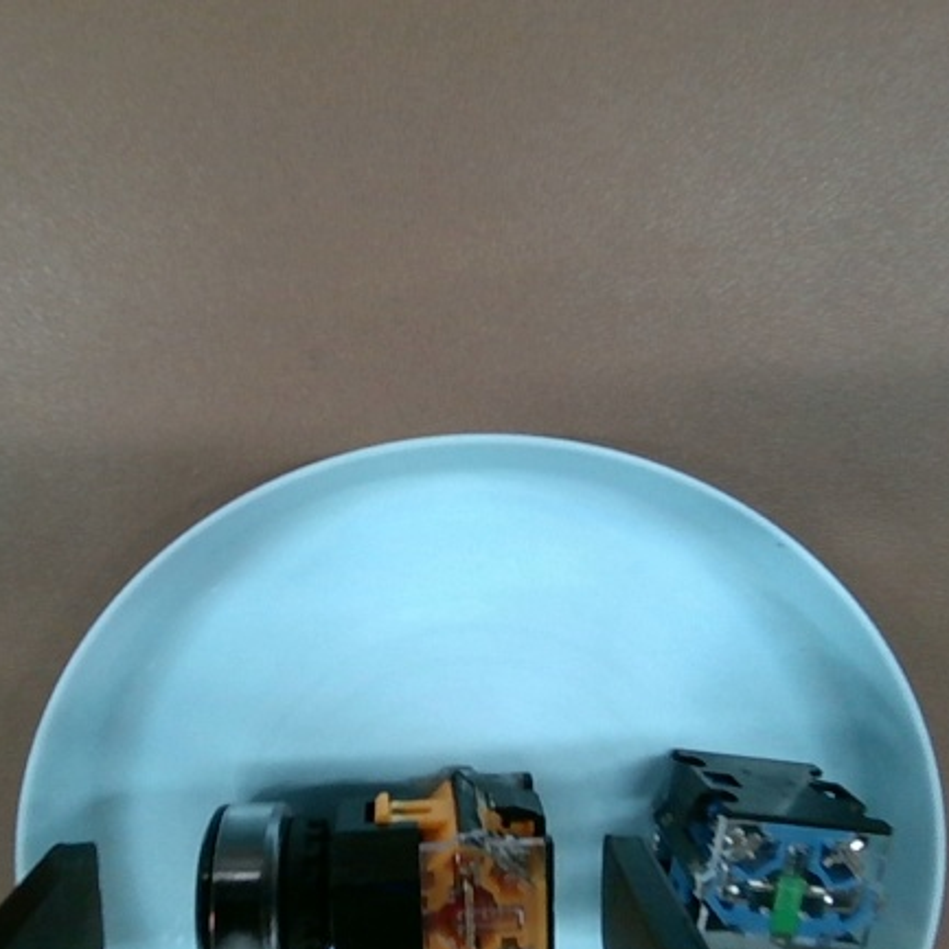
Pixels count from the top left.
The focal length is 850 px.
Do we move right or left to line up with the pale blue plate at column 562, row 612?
right

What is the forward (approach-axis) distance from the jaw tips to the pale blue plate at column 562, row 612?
13 millimeters

